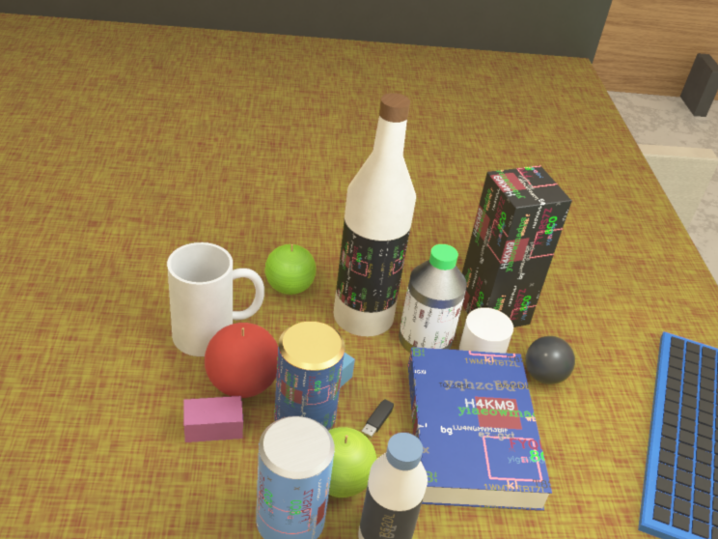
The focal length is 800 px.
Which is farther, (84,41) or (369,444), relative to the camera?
(84,41)

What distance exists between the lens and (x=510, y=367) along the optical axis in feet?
2.998

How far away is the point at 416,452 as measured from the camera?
67.5cm

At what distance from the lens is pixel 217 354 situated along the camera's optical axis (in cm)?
83.7

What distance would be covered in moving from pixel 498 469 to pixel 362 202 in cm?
31.0

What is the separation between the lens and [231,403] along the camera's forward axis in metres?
0.834

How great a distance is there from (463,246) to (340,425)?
37.1 cm

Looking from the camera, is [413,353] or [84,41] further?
[84,41]

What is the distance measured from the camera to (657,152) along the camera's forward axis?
7.323 ft

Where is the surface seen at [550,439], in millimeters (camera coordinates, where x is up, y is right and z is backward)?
(-188, 211, -880)

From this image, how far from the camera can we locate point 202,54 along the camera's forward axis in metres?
1.489

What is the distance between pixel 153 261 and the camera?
1035 millimetres

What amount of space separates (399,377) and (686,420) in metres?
0.326

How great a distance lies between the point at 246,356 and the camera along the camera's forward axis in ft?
2.729

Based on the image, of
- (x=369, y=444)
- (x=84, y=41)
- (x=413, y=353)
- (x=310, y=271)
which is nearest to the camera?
(x=369, y=444)

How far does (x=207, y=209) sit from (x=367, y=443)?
489 mm

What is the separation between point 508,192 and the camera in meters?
0.889

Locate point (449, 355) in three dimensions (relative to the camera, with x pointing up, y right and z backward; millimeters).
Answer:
(-99, 104, -917)

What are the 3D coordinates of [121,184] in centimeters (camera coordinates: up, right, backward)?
(12.4, -34.7, -115.5)

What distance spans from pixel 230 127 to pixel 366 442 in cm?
69.7

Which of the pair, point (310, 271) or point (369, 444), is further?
point (310, 271)

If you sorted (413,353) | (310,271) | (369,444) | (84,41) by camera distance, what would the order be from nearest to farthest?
(369,444), (413,353), (310,271), (84,41)

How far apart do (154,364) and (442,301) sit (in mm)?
333
